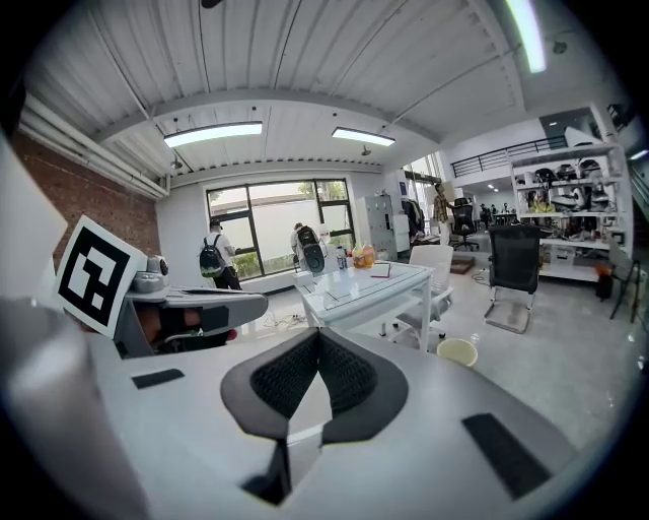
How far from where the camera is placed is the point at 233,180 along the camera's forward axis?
287.2 cm

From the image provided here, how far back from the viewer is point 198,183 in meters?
2.584

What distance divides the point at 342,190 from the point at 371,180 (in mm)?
948

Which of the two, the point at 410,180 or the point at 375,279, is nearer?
the point at 375,279

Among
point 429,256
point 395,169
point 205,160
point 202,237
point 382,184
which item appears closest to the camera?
point 429,256

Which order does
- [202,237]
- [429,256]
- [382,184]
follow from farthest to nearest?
1. [382,184]
2. [202,237]
3. [429,256]

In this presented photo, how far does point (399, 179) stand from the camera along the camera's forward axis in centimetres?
453.0

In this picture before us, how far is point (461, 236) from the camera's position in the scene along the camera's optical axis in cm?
311.4

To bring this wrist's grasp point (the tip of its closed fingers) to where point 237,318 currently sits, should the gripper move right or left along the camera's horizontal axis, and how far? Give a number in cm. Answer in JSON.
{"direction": "left", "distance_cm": 7.3}

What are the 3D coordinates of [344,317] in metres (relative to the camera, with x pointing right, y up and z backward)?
(0.105, -0.279, -0.643)

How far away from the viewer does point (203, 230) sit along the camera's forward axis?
2.699 meters

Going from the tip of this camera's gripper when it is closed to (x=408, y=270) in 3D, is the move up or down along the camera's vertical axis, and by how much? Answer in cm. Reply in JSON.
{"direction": "down", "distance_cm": 5.8}

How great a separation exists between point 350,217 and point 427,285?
3.653 metres

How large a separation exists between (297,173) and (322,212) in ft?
3.931

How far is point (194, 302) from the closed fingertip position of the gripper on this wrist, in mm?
99

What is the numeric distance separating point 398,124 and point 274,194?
9.654 ft

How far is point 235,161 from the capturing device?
2645mm

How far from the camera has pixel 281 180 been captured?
3.469 m

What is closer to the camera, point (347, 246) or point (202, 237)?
point (202, 237)

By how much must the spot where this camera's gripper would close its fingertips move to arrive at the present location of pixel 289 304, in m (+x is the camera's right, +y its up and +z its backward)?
(-0.551, -0.853, -2.566)

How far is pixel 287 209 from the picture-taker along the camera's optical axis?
11.930 ft

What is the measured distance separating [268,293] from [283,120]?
3.268 meters

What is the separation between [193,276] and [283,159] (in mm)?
3172

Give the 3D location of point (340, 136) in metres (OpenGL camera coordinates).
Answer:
(0.296, 1.744, -1.948)

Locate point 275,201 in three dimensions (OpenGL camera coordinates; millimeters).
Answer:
(-1082, 1262, -3513)

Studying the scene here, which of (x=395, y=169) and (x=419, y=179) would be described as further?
(x=419, y=179)

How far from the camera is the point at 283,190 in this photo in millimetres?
3571
